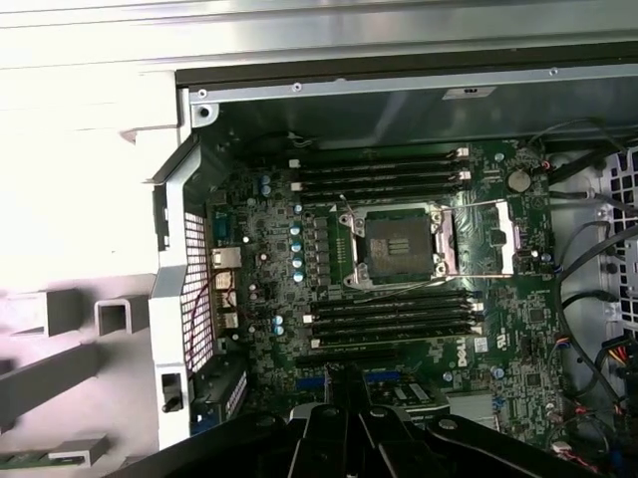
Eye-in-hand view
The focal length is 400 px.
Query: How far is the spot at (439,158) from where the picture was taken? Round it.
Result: about 0.36 meters
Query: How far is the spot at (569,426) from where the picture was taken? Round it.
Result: about 0.36 meters
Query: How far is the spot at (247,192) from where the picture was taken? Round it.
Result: about 0.36 meters
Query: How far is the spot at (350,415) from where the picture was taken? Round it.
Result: about 0.12 meters
